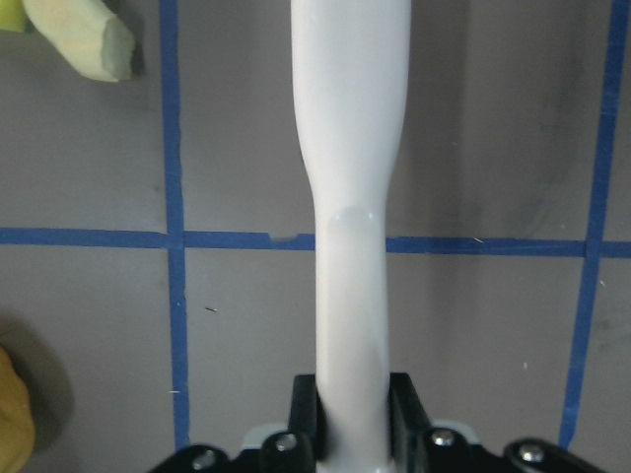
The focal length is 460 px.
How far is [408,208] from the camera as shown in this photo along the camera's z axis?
26.2 centimetres

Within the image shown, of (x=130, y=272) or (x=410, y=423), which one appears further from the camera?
(x=130, y=272)

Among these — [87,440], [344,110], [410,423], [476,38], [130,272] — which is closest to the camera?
[410,423]

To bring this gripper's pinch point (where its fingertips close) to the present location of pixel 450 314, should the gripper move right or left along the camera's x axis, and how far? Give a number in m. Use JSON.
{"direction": "right", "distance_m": 0.068}

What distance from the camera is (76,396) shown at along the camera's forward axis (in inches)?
11.25

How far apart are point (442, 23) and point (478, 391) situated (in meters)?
0.22

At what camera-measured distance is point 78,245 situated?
0.27m

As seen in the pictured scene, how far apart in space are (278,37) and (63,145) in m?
0.13

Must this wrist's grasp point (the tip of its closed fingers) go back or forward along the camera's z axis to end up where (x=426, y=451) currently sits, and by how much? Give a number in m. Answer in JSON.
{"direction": "back", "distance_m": 0.051}

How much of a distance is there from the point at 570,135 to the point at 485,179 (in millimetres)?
52

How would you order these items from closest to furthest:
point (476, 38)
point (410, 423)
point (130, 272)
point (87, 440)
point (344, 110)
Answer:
point (410, 423) < point (344, 110) < point (476, 38) < point (130, 272) < point (87, 440)

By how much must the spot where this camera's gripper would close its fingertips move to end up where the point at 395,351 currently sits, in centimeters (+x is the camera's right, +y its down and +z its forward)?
(3.6, 1.1, 11.9)

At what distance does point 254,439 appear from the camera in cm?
28.5

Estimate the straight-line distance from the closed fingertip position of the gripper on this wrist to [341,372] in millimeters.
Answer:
23

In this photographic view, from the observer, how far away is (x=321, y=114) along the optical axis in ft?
0.50

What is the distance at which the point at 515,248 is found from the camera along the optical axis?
0.27 metres

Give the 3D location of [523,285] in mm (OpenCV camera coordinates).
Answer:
(122, 28, 271)

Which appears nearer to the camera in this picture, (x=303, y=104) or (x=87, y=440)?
(x=303, y=104)

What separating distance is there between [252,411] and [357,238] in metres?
0.18

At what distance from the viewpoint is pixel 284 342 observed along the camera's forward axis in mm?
278

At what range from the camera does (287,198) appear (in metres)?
0.26

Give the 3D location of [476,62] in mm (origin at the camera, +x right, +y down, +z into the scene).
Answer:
(86, -95, 247)

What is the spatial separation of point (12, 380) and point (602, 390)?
14.02 inches

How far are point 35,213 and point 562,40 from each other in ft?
1.01

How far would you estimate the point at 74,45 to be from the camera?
0.731 feet

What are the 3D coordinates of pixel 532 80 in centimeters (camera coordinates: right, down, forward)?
(11.7, -8.6, 24.8)

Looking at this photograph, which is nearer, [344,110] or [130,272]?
[344,110]
